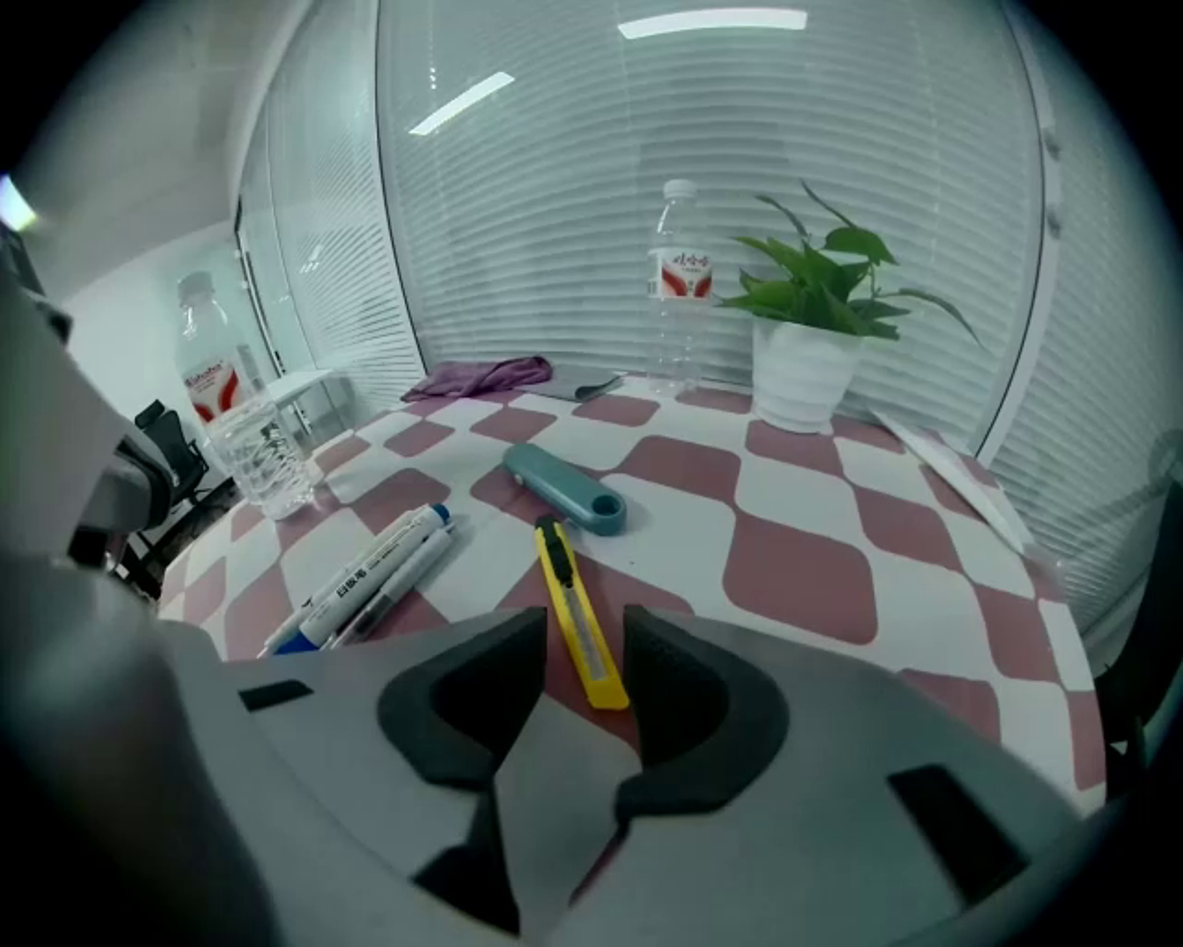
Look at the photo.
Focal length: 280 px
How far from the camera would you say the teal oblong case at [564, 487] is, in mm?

168 millimeters

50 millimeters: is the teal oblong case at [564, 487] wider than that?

no

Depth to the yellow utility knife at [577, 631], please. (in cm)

11 centimeters

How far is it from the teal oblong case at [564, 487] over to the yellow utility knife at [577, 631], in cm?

8 centimeters

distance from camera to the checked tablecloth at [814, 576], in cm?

12 centimeters

